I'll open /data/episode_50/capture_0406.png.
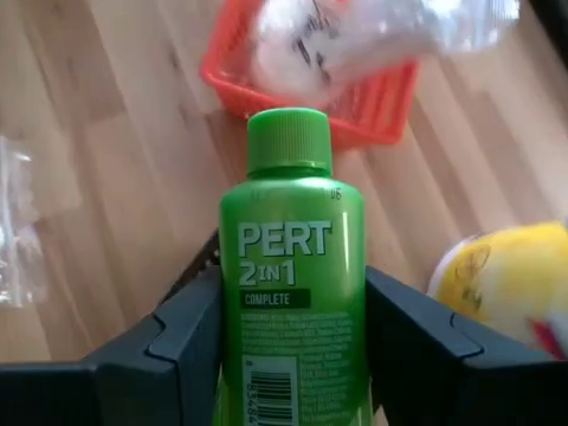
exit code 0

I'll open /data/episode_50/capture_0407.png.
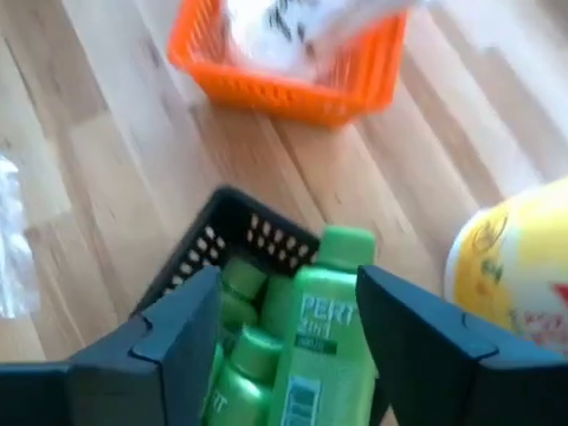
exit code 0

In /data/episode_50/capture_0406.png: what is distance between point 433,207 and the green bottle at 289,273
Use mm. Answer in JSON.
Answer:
{"estimate_mm": 207}
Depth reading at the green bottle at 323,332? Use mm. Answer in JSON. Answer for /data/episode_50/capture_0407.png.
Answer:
{"estimate_mm": 142}
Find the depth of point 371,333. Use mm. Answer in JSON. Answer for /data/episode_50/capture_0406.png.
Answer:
{"estimate_mm": 90}
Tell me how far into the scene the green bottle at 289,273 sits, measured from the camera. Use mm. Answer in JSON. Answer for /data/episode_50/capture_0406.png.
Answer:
{"estimate_mm": 81}
